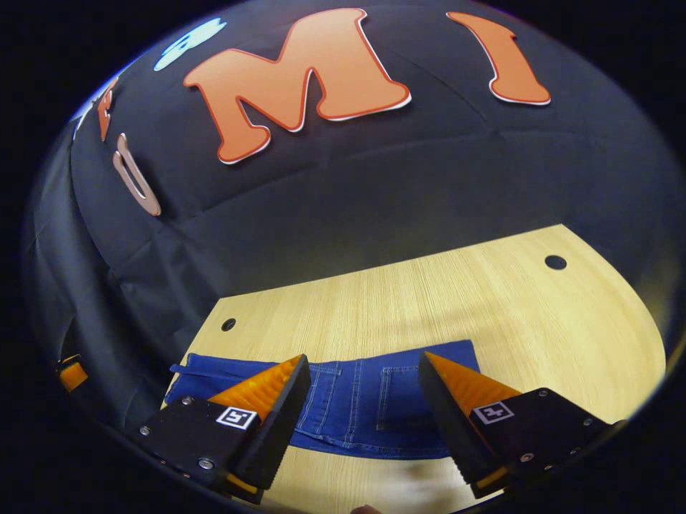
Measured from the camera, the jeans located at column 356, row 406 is 25.9cm away.
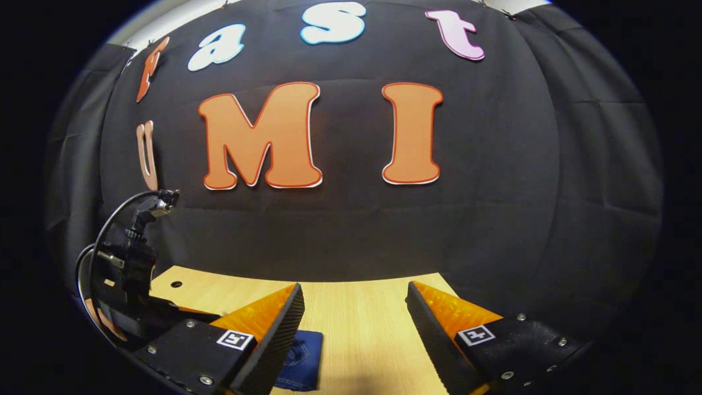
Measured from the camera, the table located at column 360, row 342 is 37.5cm away.
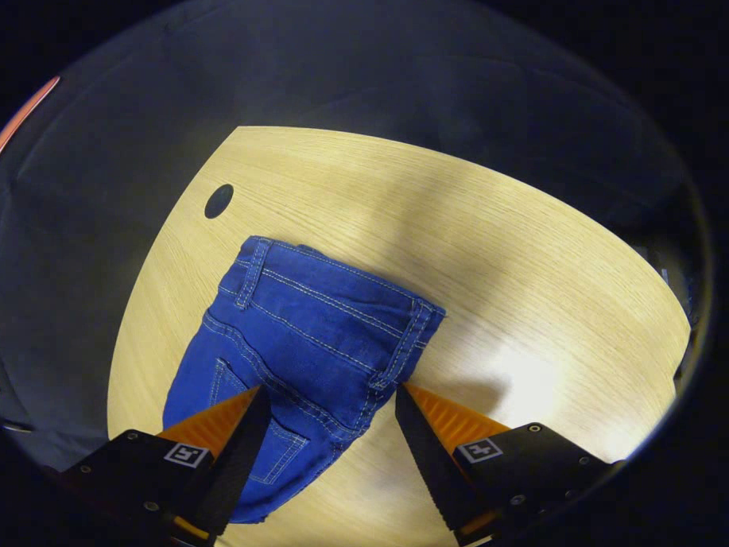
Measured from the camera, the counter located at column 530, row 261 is 14.2cm away.
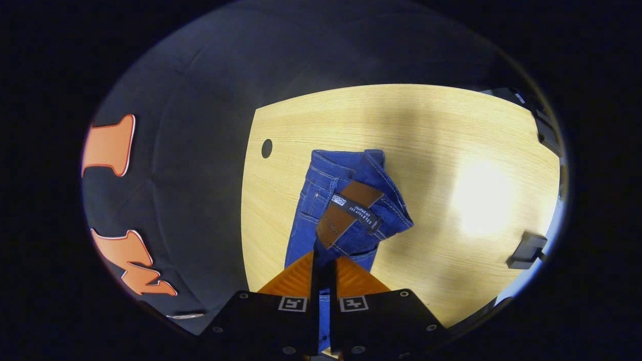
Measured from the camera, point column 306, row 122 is 30.8cm away.
